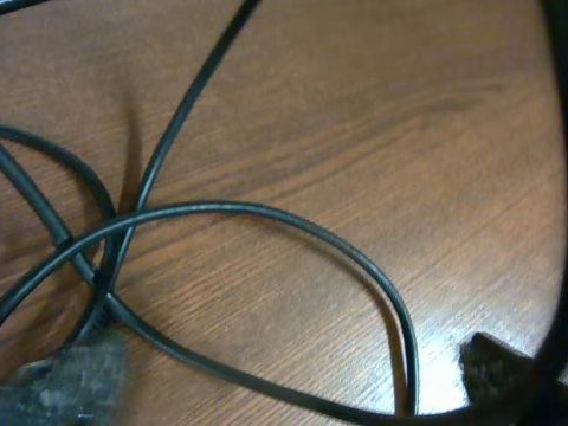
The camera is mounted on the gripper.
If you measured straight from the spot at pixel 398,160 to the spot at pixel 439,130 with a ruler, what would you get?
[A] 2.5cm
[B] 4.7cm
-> [B]
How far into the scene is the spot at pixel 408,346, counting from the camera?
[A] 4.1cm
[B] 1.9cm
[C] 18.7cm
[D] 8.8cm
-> [C]
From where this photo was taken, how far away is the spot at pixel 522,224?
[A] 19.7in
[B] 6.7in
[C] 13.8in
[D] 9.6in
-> [D]
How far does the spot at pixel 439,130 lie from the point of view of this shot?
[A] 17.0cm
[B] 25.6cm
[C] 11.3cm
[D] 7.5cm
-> [B]
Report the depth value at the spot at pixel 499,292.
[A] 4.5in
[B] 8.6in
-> [B]
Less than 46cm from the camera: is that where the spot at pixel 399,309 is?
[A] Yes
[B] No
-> [A]
